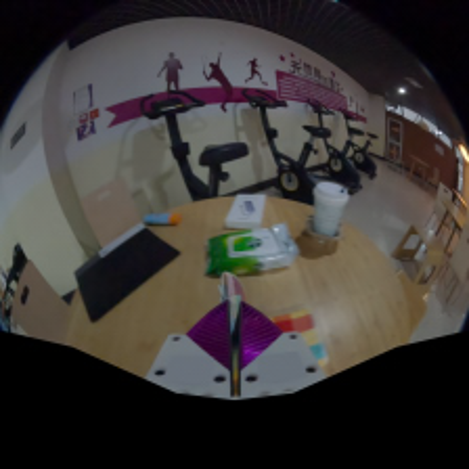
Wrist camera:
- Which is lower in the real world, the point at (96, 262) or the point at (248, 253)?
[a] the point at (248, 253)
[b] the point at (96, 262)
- b
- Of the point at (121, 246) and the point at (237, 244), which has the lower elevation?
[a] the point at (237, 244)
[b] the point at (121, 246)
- b
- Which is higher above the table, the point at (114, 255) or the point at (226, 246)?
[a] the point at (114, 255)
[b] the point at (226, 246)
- b
